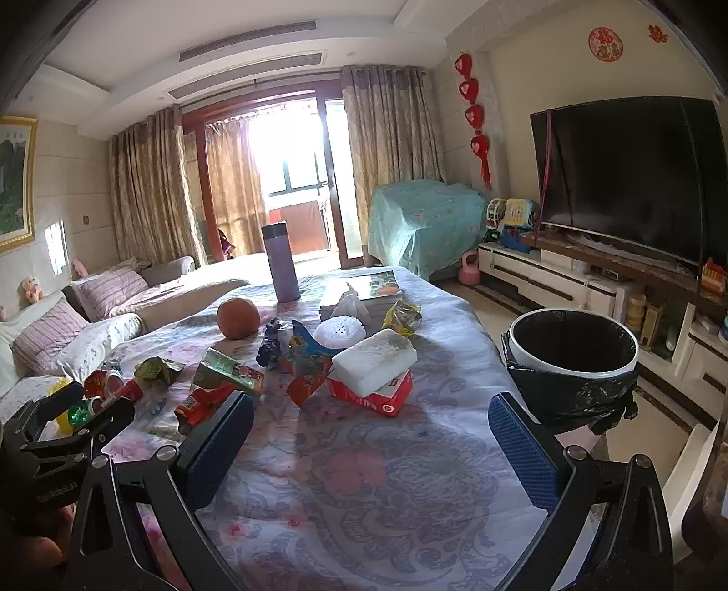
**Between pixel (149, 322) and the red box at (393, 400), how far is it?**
1.94 m

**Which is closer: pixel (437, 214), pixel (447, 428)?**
pixel (447, 428)

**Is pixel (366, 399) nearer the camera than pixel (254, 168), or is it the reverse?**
pixel (366, 399)

